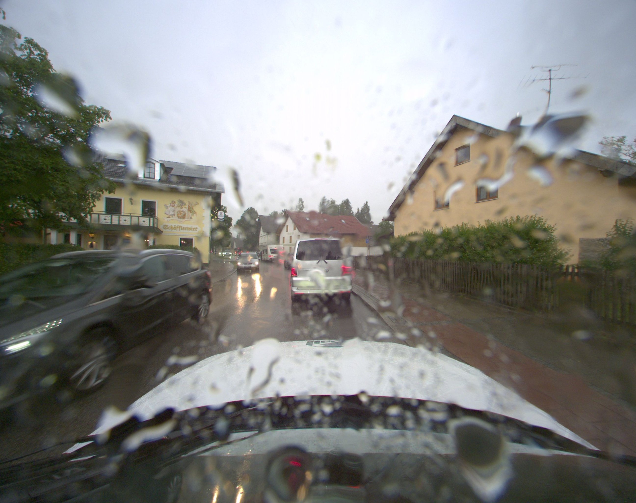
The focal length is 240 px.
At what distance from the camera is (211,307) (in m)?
5.97

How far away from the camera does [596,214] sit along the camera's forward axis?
8.29 m

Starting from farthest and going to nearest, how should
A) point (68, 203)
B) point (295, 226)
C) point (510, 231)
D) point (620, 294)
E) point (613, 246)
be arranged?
point (295, 226), point (68, 203), point (613, 246), point (510, 231), point (620, 294)

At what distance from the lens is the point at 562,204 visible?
9.10 meters

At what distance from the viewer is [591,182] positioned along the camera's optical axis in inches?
330

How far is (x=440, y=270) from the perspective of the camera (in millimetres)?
8470

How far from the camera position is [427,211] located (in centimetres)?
1498

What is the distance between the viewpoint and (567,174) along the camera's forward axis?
8.96m

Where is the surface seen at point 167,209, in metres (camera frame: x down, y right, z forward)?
(-3.37, -13.09, 20.14)

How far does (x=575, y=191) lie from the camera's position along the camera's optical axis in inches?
345

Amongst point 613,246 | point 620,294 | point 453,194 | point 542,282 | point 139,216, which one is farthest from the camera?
point 139,216

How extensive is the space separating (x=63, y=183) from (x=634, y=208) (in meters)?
19.5

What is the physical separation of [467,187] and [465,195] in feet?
1.25

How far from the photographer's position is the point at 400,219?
17.3 metres

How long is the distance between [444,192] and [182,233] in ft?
67.2

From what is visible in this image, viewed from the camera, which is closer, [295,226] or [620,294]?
[620,294]

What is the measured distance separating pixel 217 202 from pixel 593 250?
33.2 m

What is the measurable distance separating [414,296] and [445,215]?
8407 mm

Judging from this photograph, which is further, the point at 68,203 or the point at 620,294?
the point at 68,203

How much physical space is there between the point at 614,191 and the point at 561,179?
152 centimetres

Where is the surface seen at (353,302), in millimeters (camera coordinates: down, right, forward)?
(1445, 863, 6643)

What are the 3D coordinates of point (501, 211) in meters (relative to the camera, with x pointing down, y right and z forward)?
(-1.76, 8.32, 11.08)

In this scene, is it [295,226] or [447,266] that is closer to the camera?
[447,266]
